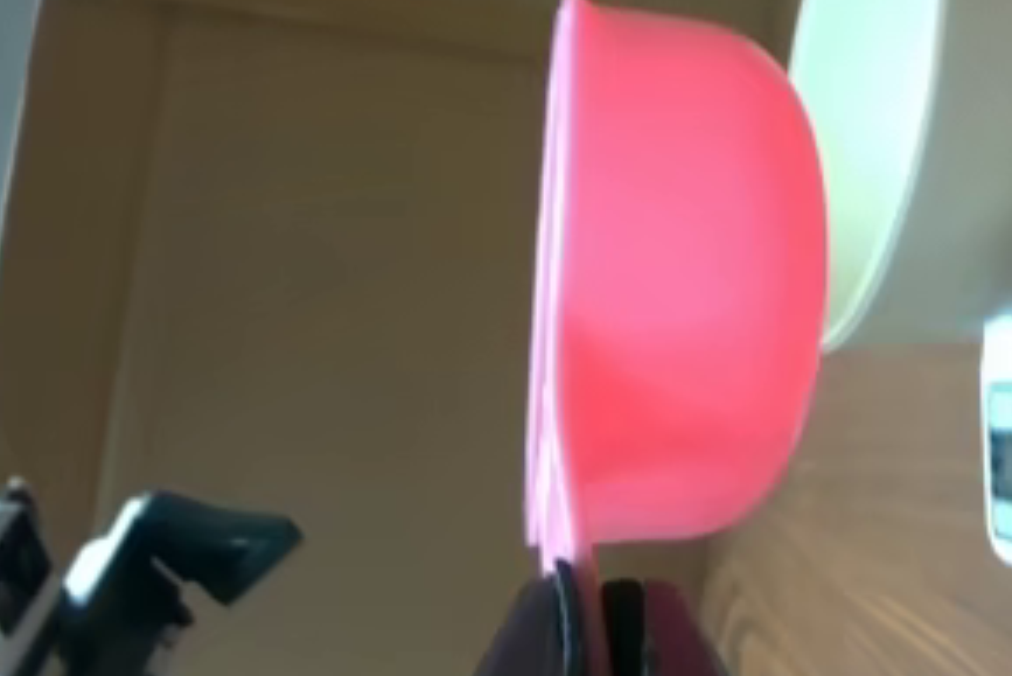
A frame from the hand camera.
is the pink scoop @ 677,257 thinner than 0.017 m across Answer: nope
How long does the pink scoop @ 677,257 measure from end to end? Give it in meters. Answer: approx. 0.058 m
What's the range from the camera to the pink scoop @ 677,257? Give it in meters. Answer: approx. 0.119 m
